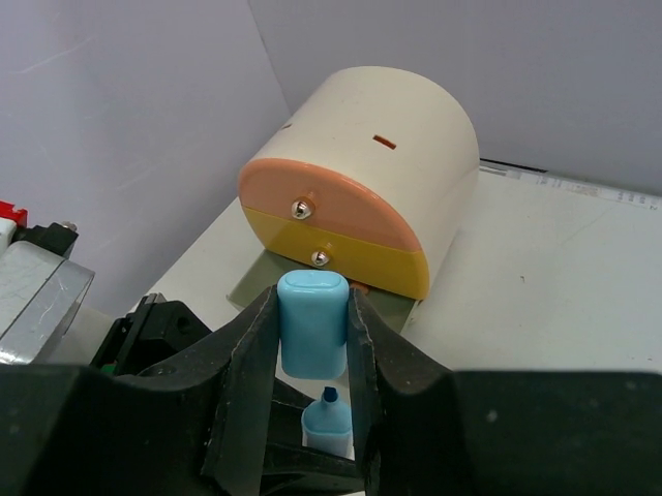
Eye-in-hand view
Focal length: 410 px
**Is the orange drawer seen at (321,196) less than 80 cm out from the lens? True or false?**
True

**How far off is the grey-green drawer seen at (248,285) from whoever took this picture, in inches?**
20.0 in

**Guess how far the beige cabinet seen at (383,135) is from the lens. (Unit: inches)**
14.8 in

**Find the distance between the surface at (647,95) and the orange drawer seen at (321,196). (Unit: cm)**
41.8 cm

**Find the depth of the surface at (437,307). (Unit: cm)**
52.0 cm

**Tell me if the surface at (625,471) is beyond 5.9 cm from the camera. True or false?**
False

